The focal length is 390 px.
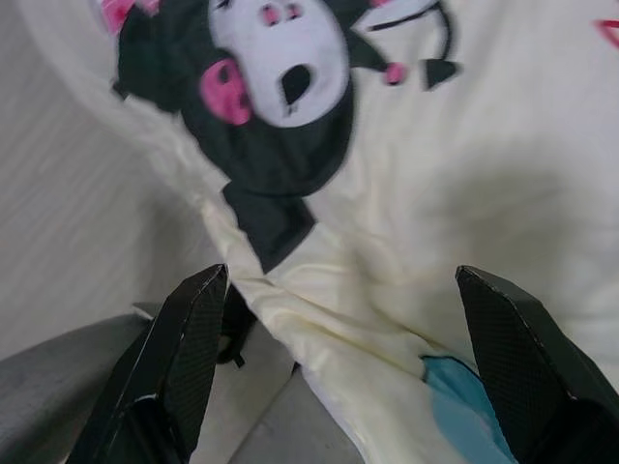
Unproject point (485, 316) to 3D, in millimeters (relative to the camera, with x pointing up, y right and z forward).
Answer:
(-22, 44, 97)

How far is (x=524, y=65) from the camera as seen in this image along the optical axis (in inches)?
6.39

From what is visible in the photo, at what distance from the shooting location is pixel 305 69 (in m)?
0.189

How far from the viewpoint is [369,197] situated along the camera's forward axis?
7.72 inches

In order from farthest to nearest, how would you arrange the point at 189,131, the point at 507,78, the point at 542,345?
the point at 189,131 > the point at 507,78 > the point at 542,345

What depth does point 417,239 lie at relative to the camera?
193mm

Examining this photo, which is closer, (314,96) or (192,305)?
(192,305)

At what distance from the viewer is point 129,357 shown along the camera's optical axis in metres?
0.073

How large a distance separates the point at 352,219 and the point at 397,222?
0.076 ft

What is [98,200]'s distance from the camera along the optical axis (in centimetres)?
78.0

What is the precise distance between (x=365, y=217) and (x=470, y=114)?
0.223ft

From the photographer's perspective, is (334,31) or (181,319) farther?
(334,31)

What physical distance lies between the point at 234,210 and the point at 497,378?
0.544 ft

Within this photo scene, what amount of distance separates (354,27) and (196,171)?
0.120 m

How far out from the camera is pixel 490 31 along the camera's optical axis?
167 millimetres

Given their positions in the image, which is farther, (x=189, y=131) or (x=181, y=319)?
(x=189, y=131)

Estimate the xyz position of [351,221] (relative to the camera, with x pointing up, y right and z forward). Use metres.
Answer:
(0.003, 0.022, 0.203)

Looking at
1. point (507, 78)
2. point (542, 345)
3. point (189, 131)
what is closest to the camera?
point (542, 345)

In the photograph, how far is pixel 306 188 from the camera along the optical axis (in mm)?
205

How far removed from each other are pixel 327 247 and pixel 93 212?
723mm

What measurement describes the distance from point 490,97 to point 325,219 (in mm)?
96

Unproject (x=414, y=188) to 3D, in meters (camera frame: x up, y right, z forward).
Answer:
(0.018, 0.050, 0.187)

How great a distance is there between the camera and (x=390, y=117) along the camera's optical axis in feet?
0.606
